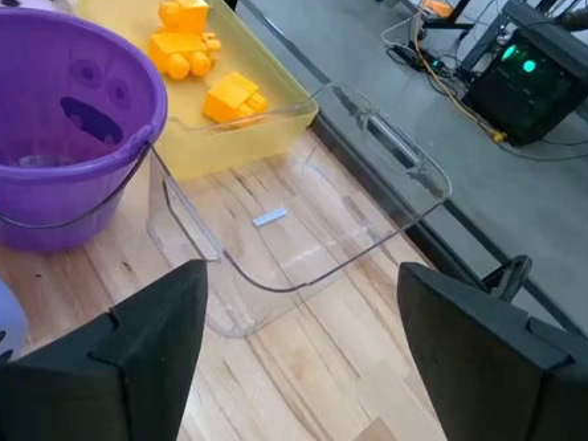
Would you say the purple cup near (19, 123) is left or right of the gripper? Left, judging by the image.
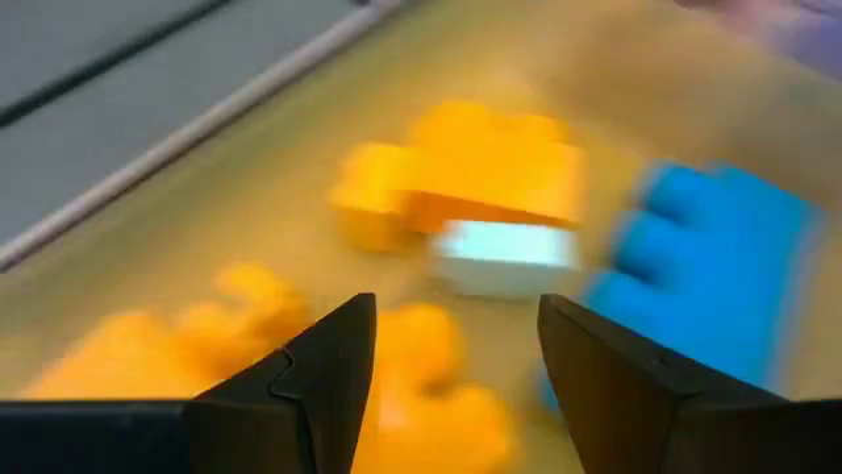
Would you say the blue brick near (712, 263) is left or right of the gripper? Right, judging by the image.
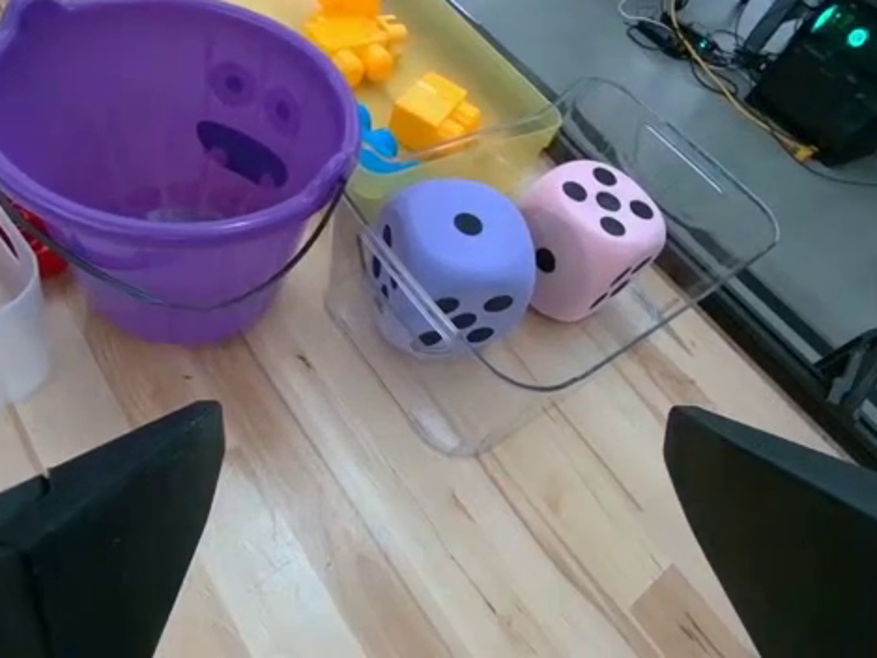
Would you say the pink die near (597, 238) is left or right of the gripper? Right, judging by the image.
